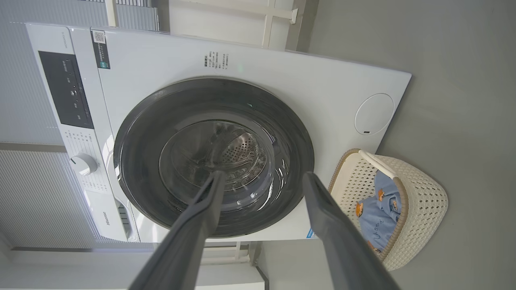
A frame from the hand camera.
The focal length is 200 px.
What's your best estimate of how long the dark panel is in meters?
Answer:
0.146m.
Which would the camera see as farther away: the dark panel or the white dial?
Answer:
The white dial.
